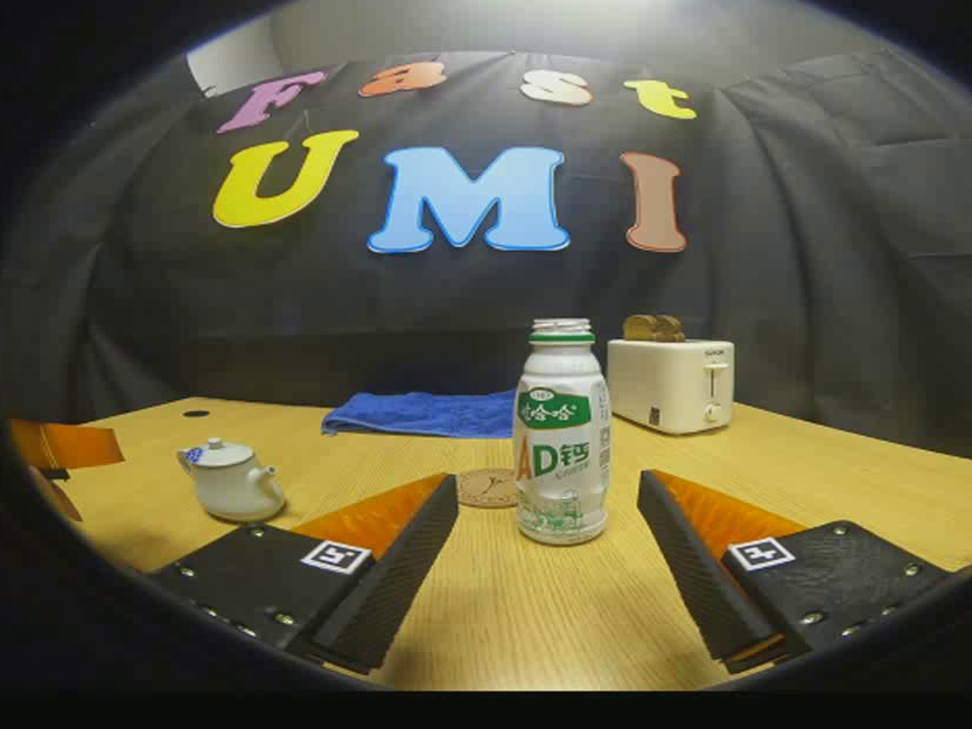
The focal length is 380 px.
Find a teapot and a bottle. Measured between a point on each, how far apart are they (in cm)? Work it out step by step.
Teapot: at (240, 496), depth: about 20.8 cm
Bottle: at (561, 414), depth: about 22.4 cm
Offset across the image: about 25.2 cm
Depth offset = 22.4 - 20.8 = 1.6 cm
Total distance = sqrt(offset across the image^2 + depth offset^2) = sqrt(25.2^2 + 1.6^2) = 25.3 cm
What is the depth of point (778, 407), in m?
0.727
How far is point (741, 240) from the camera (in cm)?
72.0
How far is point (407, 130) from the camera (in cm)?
62.2
